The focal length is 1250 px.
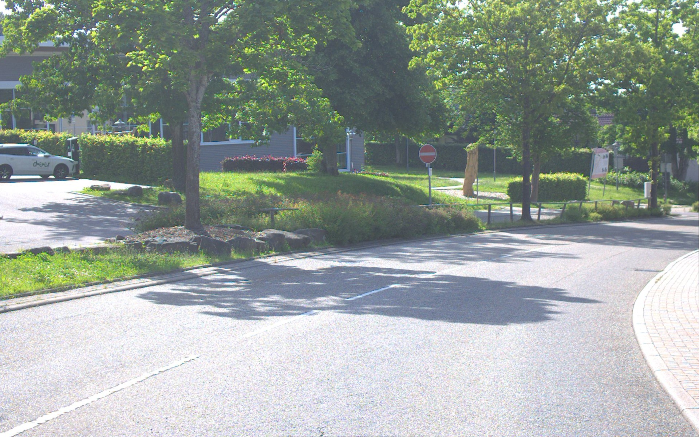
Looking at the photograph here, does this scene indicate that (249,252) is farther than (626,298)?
Yes

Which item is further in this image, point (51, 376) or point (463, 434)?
point (51, 376)

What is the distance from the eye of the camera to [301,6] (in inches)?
1010

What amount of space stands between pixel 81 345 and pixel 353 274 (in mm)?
10423

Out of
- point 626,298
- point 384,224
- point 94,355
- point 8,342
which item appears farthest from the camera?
point 384,224

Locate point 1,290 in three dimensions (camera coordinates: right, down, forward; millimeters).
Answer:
(-4385, 959, 15837)

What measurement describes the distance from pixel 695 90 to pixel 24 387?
50509mm

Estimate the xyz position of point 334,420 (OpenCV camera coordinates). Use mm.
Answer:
(-89, 1414, 8588)

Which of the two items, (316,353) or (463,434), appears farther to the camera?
(316,353)

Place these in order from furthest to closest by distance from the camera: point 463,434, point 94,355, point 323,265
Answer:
point 323,265 → point 94,355 → point 463,434

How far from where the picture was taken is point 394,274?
22.8m

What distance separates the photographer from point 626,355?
40.1 ft

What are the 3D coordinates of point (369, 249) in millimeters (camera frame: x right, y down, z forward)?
(537, 831, 29727)

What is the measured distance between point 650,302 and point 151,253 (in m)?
10.5

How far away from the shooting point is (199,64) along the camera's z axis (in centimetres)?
2428

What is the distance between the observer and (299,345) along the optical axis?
1271 centimetres

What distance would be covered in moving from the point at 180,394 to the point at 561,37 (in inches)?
1318

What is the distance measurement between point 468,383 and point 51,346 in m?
4.37

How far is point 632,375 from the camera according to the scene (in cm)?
1082

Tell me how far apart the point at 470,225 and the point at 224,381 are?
2904 cm

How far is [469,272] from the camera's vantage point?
77.3 feet

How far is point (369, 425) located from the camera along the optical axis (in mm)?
8401

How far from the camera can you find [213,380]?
10.2 meters
